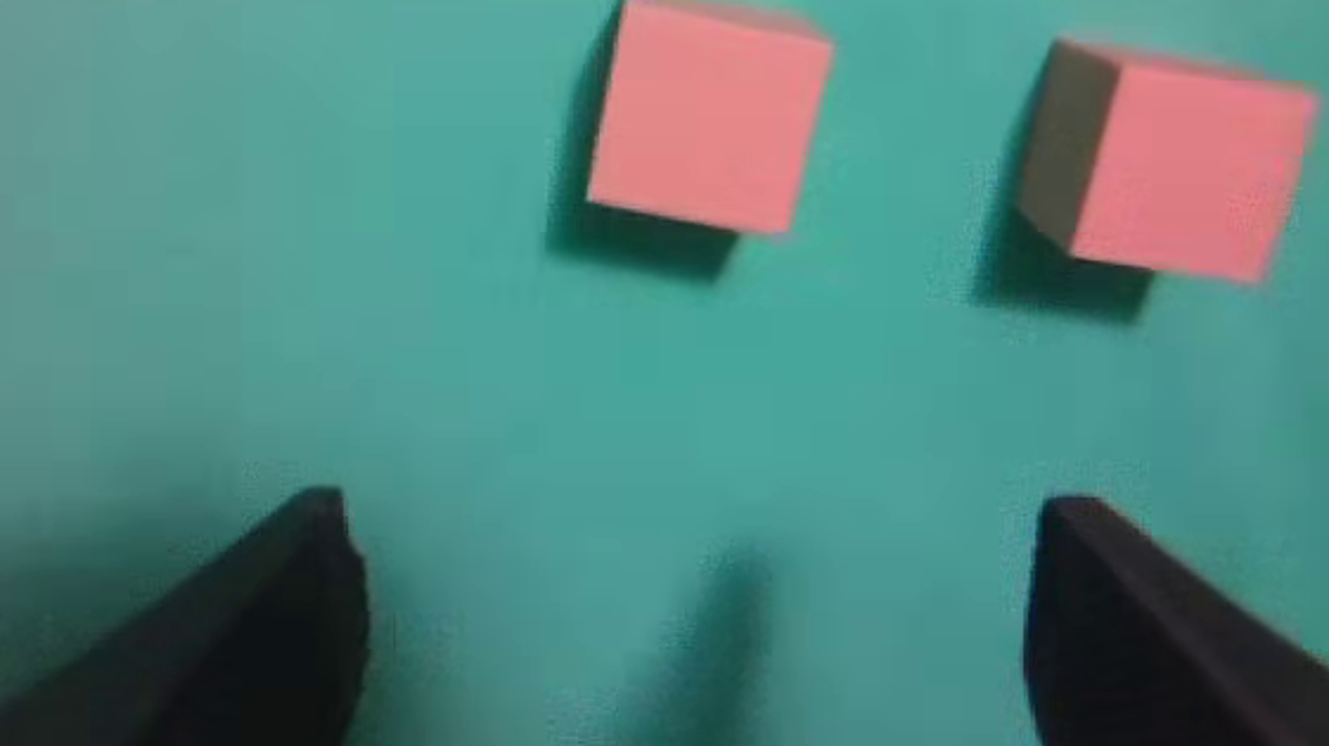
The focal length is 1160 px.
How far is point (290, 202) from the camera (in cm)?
20.9
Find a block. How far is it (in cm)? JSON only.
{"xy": [714, 91], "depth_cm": 17.2}
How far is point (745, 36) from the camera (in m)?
0.17
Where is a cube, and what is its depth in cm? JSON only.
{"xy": [1161, 164], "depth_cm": 17.9}
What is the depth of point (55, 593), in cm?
22.4
